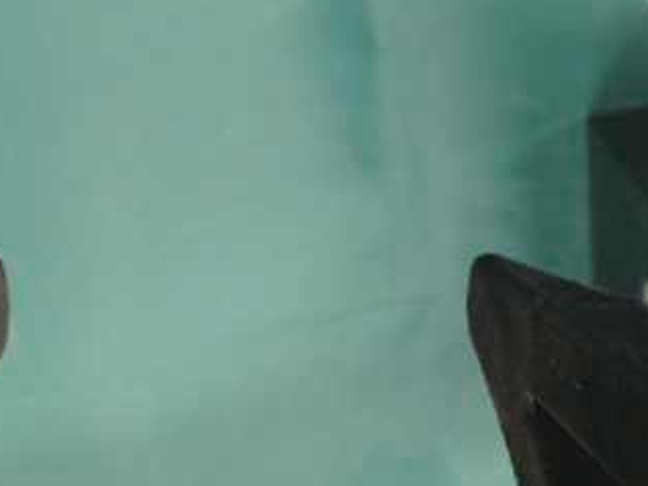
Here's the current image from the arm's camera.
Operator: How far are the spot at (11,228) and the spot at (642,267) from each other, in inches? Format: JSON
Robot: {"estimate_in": 7.6}
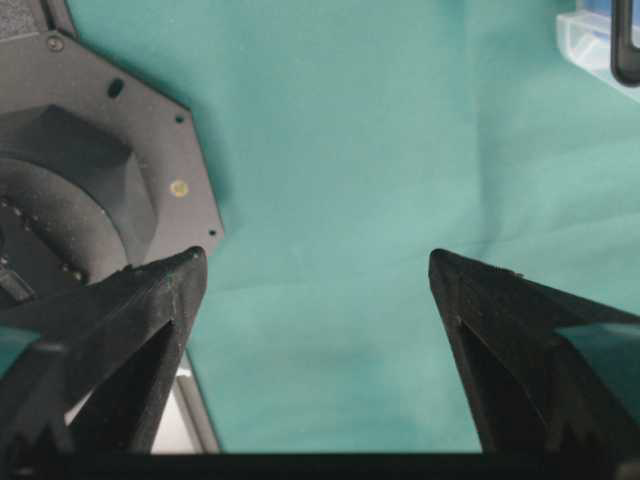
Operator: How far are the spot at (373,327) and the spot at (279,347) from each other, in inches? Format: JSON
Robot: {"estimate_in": 2.9}
